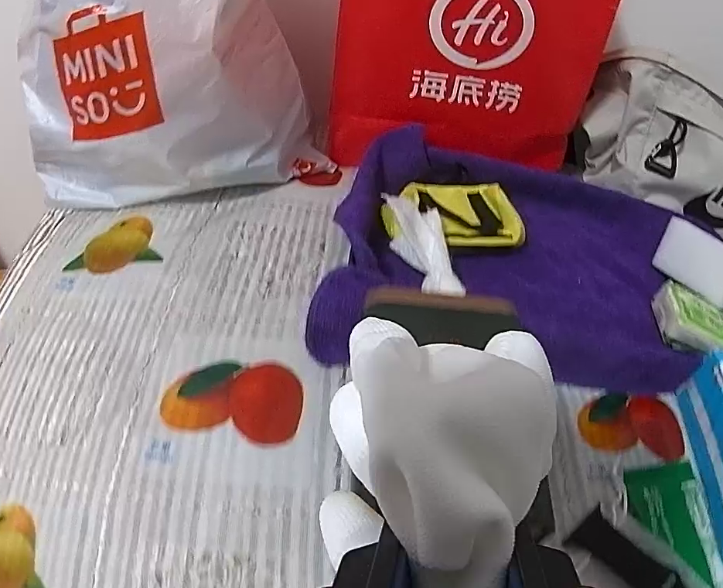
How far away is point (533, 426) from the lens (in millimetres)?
90

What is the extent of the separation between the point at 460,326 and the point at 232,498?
0.457 ft

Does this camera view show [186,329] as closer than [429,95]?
Yes

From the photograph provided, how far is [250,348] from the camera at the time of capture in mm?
280

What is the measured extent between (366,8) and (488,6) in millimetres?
95

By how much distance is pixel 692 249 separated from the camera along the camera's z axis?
334 mm

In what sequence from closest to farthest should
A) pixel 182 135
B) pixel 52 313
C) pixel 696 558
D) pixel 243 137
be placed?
pixel 696 558 → pixel 52 313 → pixel 182 135 → pixel 243 137

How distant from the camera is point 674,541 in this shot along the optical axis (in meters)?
0.190

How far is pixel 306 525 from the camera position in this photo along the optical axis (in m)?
0.206

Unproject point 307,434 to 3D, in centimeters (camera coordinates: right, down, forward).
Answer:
(-3.0, 7.2, 24.1)

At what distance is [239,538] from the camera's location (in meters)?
0.199

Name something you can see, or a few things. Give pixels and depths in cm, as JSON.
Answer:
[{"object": "purple towel", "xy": [578, 309], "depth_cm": 31.9}, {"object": "white glove", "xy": [455, 456], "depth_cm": 8.5}]

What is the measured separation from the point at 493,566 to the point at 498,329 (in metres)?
0.146

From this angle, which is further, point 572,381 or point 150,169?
point 150,169

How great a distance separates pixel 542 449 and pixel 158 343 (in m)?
0.251

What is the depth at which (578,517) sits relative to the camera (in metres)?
0.212

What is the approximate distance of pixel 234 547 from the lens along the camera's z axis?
19.5cm

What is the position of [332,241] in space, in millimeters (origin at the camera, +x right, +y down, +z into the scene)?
(-23, -39, 356)
